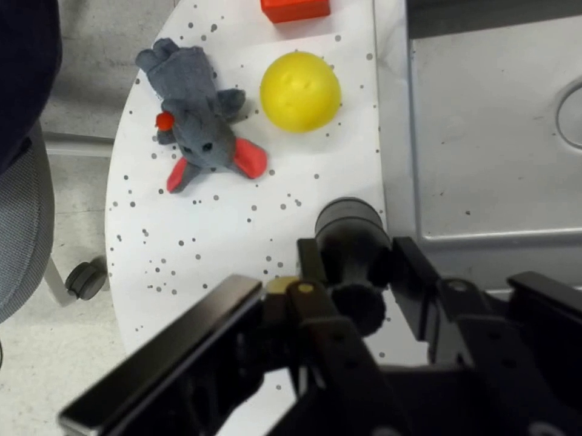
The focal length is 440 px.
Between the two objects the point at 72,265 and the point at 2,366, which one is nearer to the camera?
the point at 72,265

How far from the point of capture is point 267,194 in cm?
23.9

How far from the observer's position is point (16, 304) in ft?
1.433

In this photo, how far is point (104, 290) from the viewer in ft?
3.059

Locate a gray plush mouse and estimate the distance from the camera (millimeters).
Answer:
(195, 115), 197 millimeters

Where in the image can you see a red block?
[295, 9]

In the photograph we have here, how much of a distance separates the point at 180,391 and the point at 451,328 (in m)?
0.063

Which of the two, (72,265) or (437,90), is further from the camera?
(72,265)

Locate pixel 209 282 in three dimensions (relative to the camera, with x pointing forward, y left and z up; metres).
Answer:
(0.255, 0.047, -0.037)

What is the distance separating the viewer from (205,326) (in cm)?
10.6

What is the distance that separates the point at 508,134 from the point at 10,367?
115.1 centimetres

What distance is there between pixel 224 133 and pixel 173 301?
0.108m

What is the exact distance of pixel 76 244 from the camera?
0.920 meters

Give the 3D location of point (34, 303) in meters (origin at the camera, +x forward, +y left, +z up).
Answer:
(0.970, 0.563, -0.189)

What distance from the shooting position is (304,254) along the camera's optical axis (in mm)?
160

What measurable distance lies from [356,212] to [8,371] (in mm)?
1138

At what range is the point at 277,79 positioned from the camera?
180 mm

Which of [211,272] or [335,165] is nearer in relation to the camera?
[335,165]

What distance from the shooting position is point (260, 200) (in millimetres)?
241
